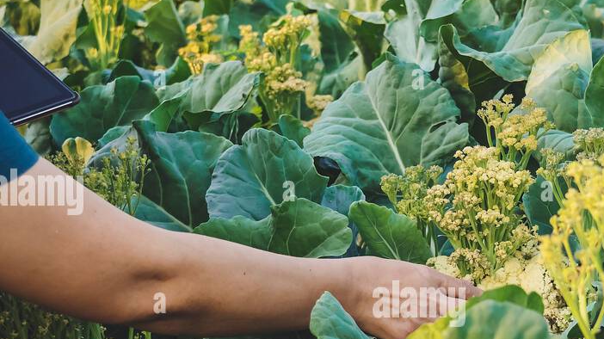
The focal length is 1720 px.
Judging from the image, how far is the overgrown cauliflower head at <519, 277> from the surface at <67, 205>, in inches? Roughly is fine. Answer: They're about 18 inches apart.
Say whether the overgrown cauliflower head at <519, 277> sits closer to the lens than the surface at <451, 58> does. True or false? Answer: True.
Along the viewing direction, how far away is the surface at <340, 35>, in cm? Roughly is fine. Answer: 233 centimeters from the camera.
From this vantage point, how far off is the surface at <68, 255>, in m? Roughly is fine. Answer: It's about 1.44 meters away.
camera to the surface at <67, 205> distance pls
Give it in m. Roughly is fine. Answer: Looks like 1.43 meters.
